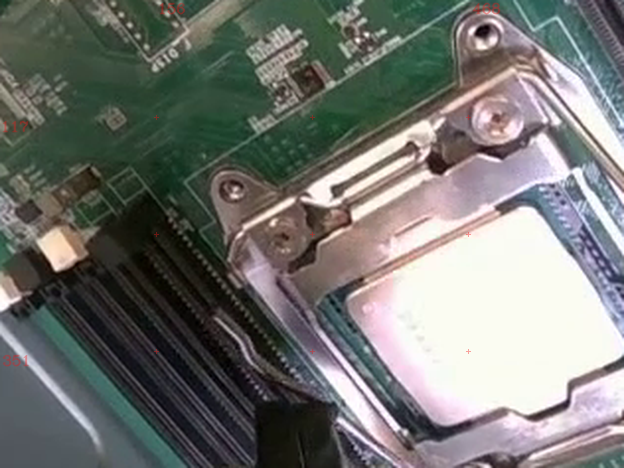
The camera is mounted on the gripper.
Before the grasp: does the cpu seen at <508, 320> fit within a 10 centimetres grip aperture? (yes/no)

Yes

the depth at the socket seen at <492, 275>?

14.7 centimetres

